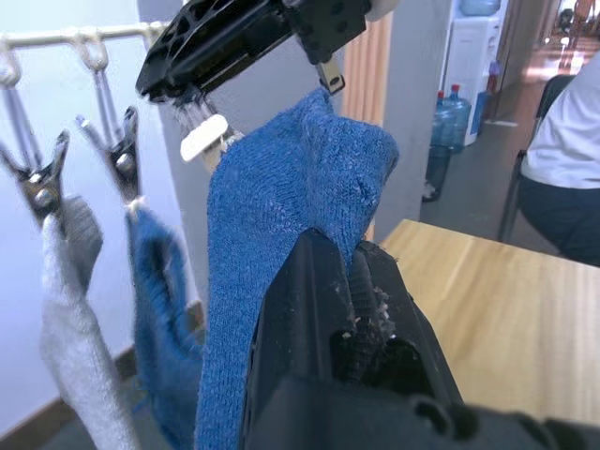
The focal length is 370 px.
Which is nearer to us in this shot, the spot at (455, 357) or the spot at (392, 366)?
The spot at (392, 366)
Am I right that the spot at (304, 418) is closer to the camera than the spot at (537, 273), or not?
Yes
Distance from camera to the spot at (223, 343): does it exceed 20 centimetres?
No
